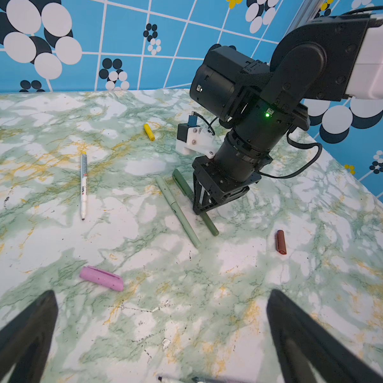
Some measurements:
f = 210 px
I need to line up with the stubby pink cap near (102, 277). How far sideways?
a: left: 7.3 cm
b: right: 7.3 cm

a: left: 7.3 cm

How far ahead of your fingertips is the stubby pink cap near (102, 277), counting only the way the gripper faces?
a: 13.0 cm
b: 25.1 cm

a: 13.0 cm

